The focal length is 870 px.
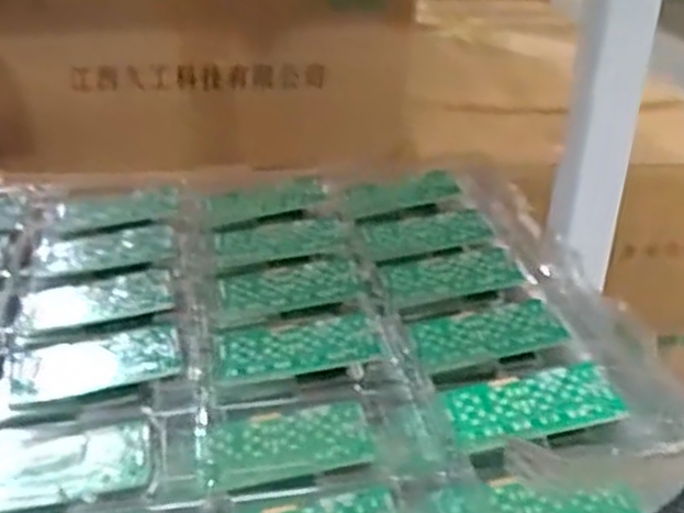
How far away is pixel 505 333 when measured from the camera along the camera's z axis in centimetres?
53.3

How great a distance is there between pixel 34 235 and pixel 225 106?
1.695 feet

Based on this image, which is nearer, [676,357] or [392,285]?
[392,285]

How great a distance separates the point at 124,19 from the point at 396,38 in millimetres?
327

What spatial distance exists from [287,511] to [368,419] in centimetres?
7.9

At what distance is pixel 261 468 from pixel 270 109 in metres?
0.730

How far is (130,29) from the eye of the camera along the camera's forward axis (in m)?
1.020

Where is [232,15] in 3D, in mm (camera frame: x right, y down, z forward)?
(-130, -285, 1026)

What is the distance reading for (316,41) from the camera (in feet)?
3.451

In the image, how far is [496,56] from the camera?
1.802 meters

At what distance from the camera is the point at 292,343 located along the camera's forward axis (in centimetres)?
51.7

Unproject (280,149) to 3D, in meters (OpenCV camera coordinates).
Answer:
(-0.081, -0.141, 1.151)

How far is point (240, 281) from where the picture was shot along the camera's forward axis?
22.95 inches

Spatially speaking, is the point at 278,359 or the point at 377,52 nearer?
the point at 278,359

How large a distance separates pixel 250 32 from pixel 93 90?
20.2cm

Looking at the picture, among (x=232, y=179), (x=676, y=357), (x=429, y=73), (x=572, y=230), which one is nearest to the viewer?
(x=572, y=230)

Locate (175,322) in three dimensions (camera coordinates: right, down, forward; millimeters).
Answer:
(-102, 40, 534)

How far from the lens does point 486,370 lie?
0.507 meters

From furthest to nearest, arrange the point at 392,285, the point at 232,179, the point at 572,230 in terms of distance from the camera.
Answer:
the point at 232,179, the point at 572,230, the point at 392,285

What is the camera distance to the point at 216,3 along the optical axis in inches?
40.23

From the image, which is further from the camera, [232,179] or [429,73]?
[429,73]

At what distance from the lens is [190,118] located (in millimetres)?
1113

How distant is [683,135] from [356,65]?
1.734 ft
